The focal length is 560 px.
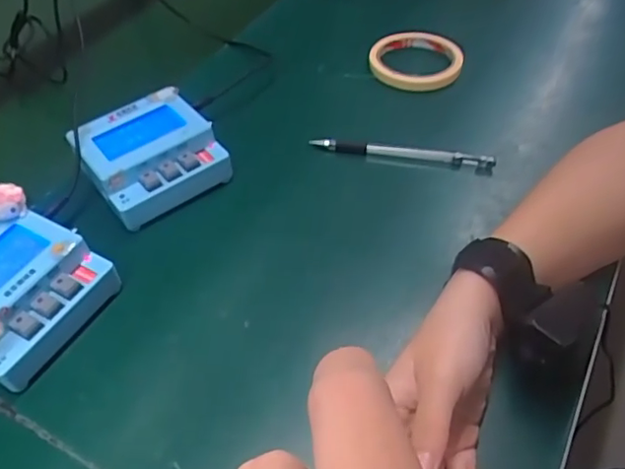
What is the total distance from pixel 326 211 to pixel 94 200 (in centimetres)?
19.9

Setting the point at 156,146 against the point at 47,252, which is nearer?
the point at 47,252

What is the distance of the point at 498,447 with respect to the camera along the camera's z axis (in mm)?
338

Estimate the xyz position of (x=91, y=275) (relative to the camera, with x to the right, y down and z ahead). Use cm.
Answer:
(-15.5, 2.9, 39.5)

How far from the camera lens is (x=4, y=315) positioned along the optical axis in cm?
35.6

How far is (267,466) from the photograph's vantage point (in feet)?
0.395

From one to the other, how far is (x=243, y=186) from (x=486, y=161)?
213 mm

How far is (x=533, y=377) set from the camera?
350 millimetres

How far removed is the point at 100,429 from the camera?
0.349m

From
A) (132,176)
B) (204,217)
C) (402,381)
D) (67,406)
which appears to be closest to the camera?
(402,381)

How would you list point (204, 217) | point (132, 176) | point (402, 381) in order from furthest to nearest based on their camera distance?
point (204, 217) → point (132, 176) → point (402, 381)

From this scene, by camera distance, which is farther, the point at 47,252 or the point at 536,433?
the point at 47,252

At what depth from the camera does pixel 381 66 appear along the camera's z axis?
583mm

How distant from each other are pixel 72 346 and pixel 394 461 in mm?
347

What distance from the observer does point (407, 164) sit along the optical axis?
19.60 inches

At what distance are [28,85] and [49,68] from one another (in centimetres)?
2.9

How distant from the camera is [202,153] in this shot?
18.64 inches

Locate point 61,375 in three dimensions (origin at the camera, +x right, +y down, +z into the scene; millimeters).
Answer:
(-168, 95, 378)

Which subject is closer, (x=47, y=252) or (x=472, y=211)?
(x=47, y=252)

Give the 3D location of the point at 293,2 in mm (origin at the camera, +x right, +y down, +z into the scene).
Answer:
(-24, -289, 702)

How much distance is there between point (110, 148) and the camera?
18.20 inches

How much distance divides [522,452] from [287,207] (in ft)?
0.904

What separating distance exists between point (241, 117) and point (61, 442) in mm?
347
